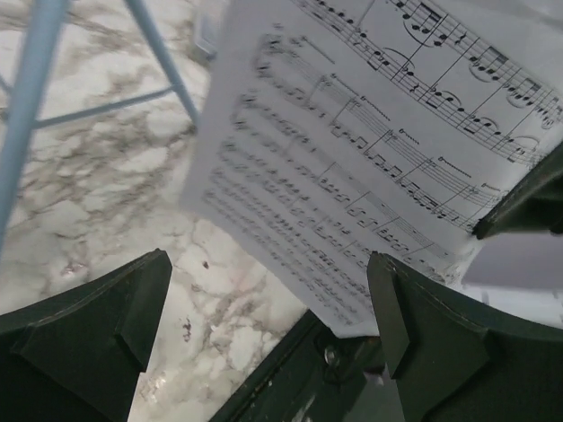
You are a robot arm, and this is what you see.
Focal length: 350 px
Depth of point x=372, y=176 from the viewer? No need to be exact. 19 centimeters
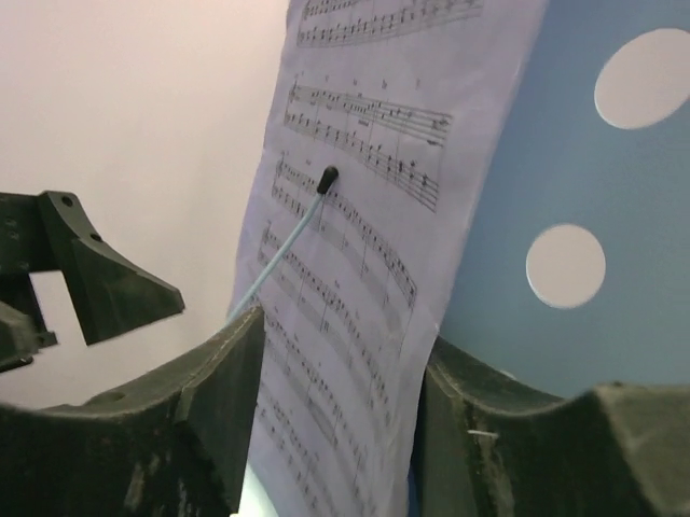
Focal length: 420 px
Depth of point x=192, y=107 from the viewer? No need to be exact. 59 centimeters
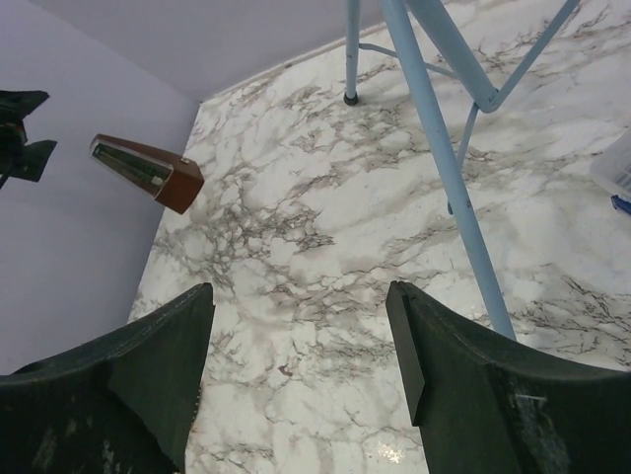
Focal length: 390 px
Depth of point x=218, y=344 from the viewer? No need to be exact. 59 centimeters
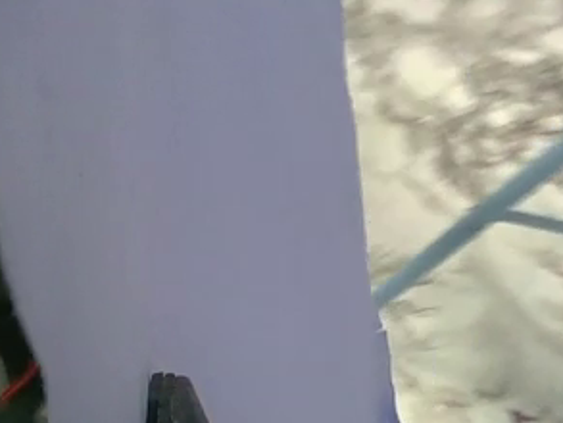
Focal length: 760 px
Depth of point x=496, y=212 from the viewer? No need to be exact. 42 centimeters
